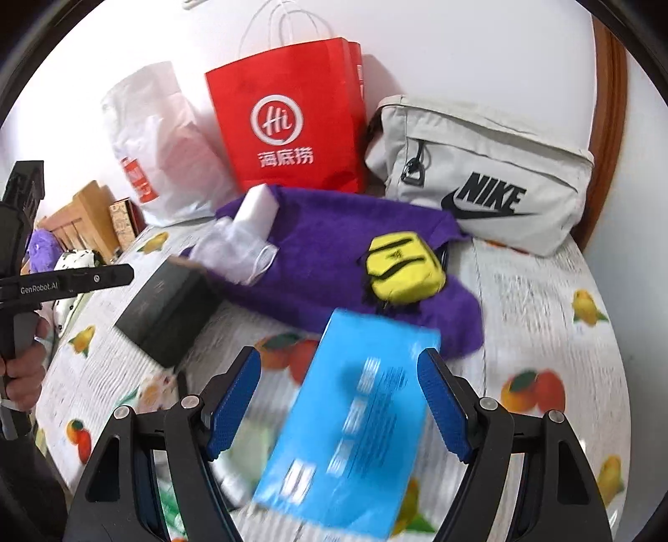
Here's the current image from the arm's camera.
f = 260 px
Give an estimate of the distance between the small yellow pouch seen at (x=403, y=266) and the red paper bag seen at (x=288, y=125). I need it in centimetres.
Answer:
Approximately 27 cm
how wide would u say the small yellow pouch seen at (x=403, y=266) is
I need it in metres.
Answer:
Approximately 0.07 m
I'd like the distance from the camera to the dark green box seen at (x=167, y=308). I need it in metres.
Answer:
Approximately 0.22 m
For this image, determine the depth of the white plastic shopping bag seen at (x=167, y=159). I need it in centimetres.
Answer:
Approximately 32 cm
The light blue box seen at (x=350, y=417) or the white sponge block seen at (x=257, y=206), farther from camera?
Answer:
The white sponge block
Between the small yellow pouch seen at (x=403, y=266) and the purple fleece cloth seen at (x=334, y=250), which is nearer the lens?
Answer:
The small yellow pouch
